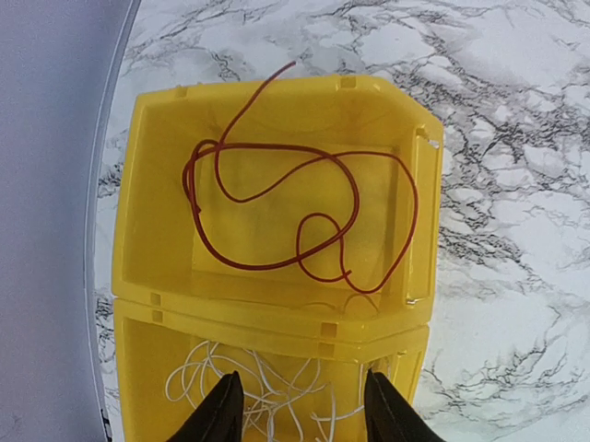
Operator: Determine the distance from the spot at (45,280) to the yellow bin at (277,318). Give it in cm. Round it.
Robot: 29 centimetres.
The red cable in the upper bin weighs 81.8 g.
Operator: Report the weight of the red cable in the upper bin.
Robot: The red cable weighs 81.8 g.
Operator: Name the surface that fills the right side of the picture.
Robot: White and grey marbled surface
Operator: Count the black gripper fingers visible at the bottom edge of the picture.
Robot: There are two black gripper fingers.
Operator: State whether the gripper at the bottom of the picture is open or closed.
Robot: The gripper is open.
